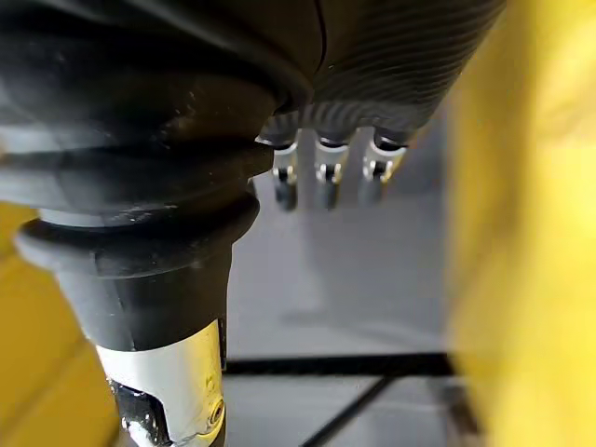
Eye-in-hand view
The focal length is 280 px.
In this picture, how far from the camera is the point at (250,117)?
Approximately 6.1 centimeters
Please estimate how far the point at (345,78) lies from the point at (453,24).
Approximately 2.6 centimeters
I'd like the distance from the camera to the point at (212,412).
Approximately 9.8 centimeters
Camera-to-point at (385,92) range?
Approximately 8.0 centimeters
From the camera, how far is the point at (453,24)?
Approximately 6.1 centimeters
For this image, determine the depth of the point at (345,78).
Approximately 7.4 centimeters
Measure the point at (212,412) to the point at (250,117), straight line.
Approximately 9.7 centimeters
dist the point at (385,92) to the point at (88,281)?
Approximately 8.9 centimeters
